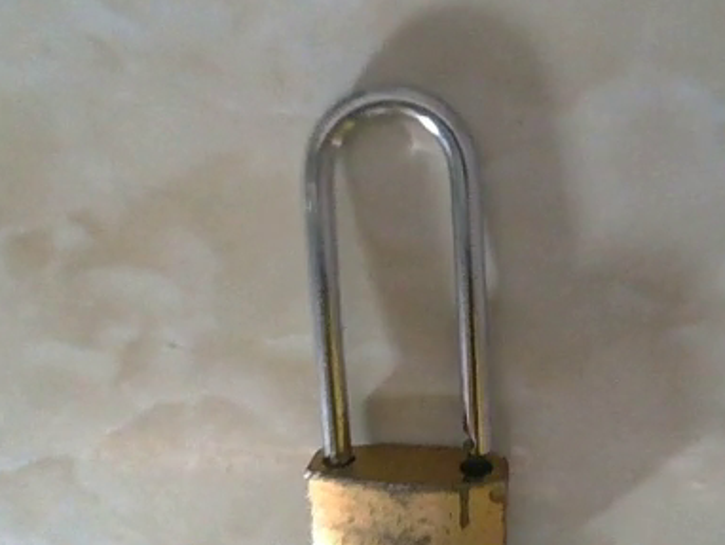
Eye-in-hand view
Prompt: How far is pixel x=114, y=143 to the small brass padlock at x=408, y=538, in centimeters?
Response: 7.2 cm

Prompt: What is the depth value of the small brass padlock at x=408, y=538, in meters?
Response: 0.105 m

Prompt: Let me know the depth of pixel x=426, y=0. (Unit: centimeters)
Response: 9.8 cm

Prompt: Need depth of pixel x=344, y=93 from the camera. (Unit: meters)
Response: 0.104 m

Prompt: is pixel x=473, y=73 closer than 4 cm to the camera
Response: no

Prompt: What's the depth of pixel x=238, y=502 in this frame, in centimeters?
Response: 12.6 cm

